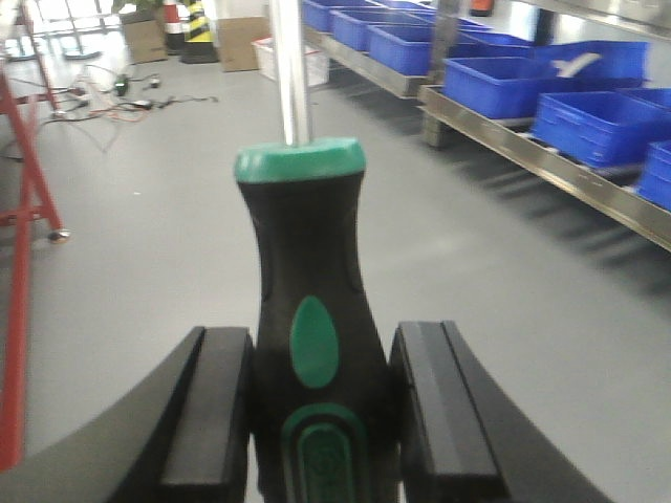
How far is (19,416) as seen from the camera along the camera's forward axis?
4.066 feet

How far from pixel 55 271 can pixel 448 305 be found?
1405mm

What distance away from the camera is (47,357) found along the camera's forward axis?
5.115 ft

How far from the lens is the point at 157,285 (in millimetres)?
1823

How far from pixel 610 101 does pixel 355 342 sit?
2.305m

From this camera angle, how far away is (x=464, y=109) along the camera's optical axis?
215.2cm

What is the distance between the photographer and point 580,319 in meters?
1.661

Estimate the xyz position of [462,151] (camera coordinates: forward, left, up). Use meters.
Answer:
(2.644, -0.711, 0.395)

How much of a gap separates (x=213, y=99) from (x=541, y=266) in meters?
2.298

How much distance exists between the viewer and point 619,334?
1600mm

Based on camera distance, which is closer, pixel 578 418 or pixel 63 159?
pixel 578 418

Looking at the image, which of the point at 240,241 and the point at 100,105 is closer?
the point at 240,241

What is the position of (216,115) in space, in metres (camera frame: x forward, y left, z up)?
(3.094, 0.637, 0.675)

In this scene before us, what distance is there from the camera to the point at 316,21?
10.567 ft

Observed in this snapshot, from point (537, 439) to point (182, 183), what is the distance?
8.052 feet

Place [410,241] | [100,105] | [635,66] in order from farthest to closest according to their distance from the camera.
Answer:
[100,105] → [635,66] → [410,241]

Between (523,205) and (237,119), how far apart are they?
1.680 m

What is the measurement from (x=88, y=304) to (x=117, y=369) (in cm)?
33.5

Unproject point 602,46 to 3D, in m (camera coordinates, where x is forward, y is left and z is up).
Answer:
(2.139, -1.143, 0.748)

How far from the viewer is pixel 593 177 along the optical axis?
1.675 metres

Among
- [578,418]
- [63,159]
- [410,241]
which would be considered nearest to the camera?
[578,418]

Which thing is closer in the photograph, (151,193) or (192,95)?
(151,193)

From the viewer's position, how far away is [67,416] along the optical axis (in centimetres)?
139.2
